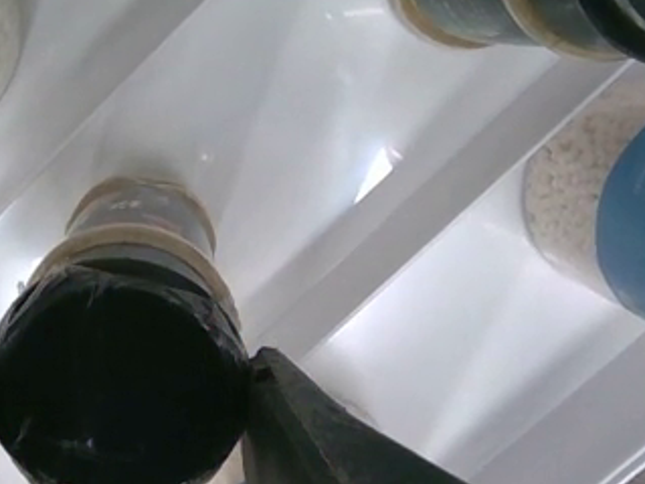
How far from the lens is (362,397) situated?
268mm

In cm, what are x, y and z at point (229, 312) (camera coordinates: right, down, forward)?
(-1.6, 1.2, 14.7)

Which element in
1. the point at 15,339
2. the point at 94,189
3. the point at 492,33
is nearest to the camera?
the point at 15,339

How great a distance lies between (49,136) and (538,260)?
0.14m

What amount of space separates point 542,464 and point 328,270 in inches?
3.21

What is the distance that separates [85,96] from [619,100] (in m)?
0.14

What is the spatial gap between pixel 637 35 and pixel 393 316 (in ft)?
0.43

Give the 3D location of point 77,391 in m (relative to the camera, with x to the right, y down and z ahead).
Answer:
(-0.036, 0.022, 0.125)

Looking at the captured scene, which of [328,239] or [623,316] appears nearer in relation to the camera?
[328,239]

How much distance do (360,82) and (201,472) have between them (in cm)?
14.1

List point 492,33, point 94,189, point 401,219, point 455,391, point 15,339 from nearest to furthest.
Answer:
point 15,339 < point 492,33 < point 94,189 < point 401,219 < point 455,391

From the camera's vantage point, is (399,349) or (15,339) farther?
(399,349)

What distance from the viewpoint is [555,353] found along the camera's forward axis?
10.91 inches

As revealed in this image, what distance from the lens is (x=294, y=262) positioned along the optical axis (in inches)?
9.98

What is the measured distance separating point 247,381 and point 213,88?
0.12 metres

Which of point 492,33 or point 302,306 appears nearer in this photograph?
point 492,33

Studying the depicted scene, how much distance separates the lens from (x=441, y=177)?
25.3 centimetres

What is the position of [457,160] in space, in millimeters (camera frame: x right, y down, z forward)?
(35, -22, 254)

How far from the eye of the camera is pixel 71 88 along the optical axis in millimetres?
229

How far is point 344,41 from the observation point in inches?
9.51

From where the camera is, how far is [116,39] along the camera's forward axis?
0.749ft

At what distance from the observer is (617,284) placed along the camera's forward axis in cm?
22.3

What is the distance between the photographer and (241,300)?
25.3 cm
